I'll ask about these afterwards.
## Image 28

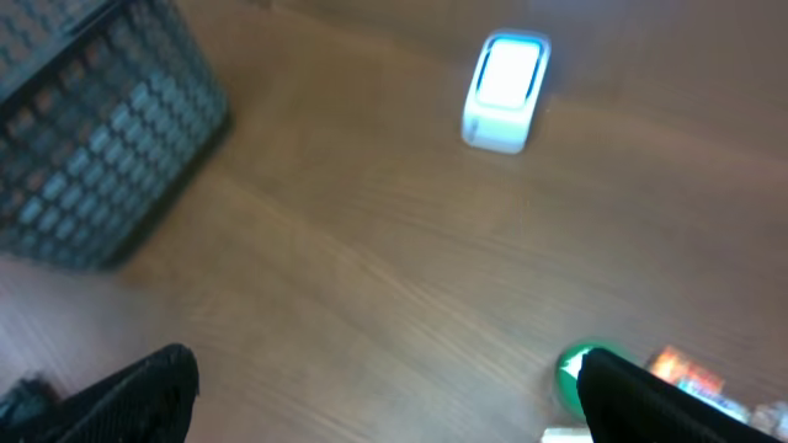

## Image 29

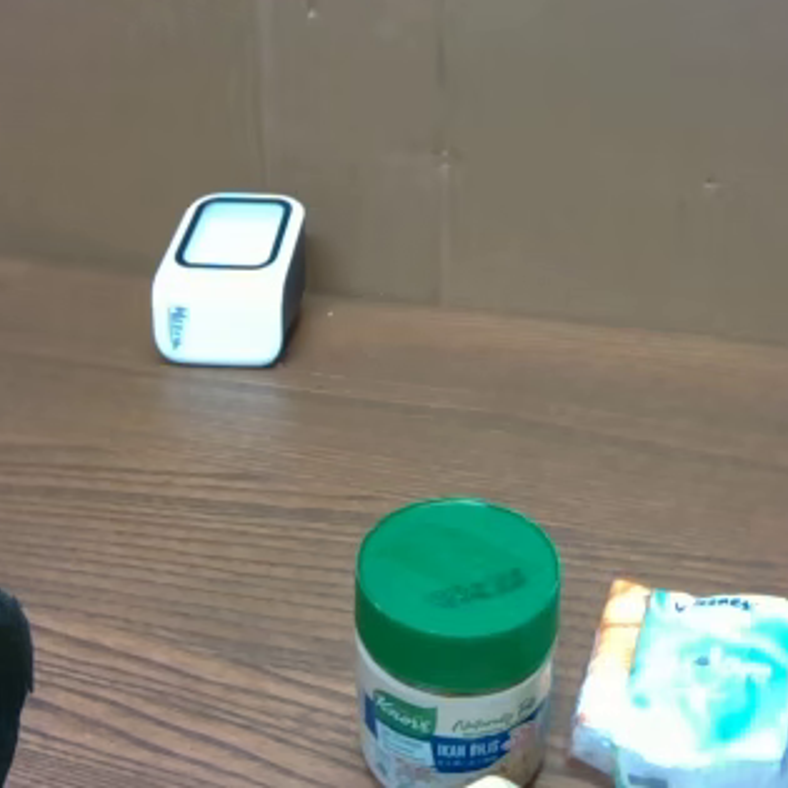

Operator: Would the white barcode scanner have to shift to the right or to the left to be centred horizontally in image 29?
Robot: Right.
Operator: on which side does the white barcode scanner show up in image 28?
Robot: Right.
